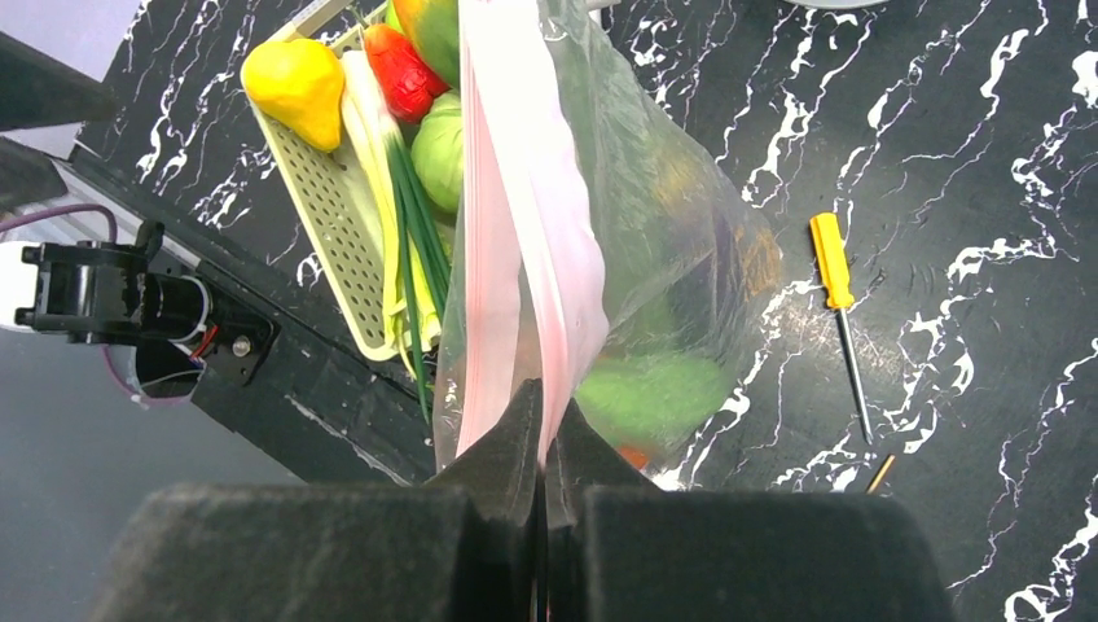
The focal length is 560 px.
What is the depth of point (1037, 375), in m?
0.36
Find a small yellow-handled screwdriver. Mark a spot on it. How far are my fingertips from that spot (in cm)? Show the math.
Where the fingertips would meet: pixel (520, 383), depth ≈ 14.9 cm
Small yellow-handled screwdriver: pixel (825, 223), depth ≈ 39.7 cm
Forward = object depth - fingertip depth = 39.7 - 14.9 = 24.8 cm
Right of the fingertips ≈ 20.4 cm
Down from the fingertips ≈ -8.4 cm
Total distance = √(forward² + right² + down²) = √(24.8² + 20.4² + (-8.4)²) = 33.2 cm
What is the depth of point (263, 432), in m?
0.52
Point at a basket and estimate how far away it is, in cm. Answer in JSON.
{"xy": [321, 175], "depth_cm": 49.4}
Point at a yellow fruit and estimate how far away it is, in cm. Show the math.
Location: (291, 74)
Opposite edges: (279, 121), (328, 50)
Span in pixels = √((328 - 279)² + (121 - 50)²) = 86 px
Actual span ≈ 7.0 cm
Distance = focal length · actual span / span in pixels = 560 · 7.0 / 86 = 45.6 cm
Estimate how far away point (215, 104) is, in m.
0.59
